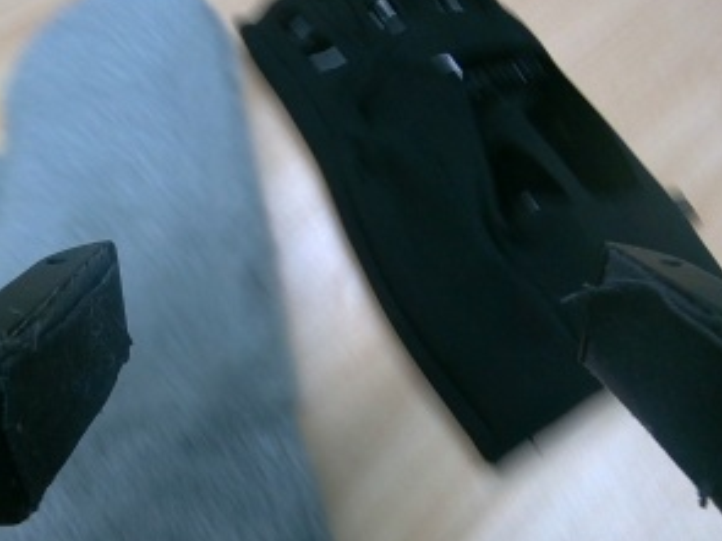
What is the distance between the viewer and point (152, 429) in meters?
0.141

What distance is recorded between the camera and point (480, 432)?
5.63 inches

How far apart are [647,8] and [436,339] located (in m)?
0.181

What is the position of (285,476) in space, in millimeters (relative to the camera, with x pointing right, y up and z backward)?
(-21, -55, -141)

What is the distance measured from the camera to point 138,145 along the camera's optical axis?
0.179 meters

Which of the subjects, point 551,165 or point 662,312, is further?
point 551,165

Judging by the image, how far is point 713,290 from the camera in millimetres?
78

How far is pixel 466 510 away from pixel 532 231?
0.267 ft

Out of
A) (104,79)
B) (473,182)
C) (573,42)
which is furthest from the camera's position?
(573,42)

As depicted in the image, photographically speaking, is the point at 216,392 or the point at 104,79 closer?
the point at 216,392

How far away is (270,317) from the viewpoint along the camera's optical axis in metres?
0.161

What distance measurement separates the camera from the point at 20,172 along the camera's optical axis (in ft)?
0.572

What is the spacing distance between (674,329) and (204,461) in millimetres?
115

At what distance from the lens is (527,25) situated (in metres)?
0.223

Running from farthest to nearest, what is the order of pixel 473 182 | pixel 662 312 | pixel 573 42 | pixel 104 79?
1. pixel 573 42
2. pixel 104 79
3. pixel 473 182
4. pixel 662 312

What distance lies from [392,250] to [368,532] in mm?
78

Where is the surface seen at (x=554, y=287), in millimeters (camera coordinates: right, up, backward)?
(55, -5, -156)

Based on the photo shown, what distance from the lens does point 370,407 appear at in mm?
152

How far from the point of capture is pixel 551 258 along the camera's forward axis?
16.0 centimetres

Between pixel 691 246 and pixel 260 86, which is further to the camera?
pixel 260 86

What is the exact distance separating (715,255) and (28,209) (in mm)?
227

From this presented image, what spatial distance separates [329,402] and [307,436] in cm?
1.1

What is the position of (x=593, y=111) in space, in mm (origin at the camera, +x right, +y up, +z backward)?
(80, 55, -192)
